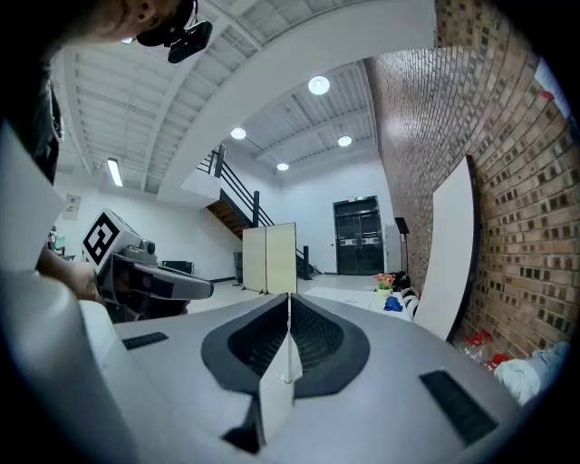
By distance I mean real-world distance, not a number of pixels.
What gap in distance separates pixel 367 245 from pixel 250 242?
180.89 inches

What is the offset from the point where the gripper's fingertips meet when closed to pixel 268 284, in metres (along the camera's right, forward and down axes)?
(-0.558, 3.323, 1.409)

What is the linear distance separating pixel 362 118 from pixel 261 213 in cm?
570.1

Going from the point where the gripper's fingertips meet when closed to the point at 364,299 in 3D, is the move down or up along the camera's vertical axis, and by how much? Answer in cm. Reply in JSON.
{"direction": "down", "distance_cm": 48.8}

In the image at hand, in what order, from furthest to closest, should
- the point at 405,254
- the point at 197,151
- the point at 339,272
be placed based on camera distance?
the point at 339,272 > the point at 405,254 > the point at 197,151

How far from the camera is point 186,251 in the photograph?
11.863ft

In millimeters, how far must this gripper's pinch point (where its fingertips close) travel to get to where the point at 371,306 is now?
964

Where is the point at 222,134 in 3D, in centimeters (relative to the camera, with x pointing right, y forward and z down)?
(-82.7, 137.6, -115.3)

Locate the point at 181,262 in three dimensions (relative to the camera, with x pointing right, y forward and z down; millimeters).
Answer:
(-3050, 3197, 948)

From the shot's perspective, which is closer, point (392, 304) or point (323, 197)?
point (392, 304)

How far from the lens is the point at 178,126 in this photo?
1.177 meters

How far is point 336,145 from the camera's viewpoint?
233.27 inches

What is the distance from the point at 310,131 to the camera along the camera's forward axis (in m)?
4.877

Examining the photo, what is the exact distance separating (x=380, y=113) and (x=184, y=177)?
16.931ft

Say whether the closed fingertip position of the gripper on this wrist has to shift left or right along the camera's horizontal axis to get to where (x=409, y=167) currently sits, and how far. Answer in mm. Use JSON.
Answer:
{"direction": "right", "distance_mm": 2345}

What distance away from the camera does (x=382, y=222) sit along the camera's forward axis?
16.231 feet

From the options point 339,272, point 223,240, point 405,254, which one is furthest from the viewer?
point 339,272

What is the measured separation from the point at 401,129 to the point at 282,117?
4219mm

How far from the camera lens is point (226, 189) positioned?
14.878 feet

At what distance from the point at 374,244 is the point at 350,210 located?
5.851 feet

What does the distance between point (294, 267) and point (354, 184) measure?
4789 millimetres

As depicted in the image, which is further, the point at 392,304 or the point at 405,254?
the point at 405,254

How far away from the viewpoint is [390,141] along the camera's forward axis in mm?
2841

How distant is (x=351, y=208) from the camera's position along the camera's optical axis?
5738 mm

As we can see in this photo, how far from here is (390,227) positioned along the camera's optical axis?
159.58 inches

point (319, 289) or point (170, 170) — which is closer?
point (319, 289)

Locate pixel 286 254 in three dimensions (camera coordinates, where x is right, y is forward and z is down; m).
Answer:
(-0.081, 3.274, 0.619)
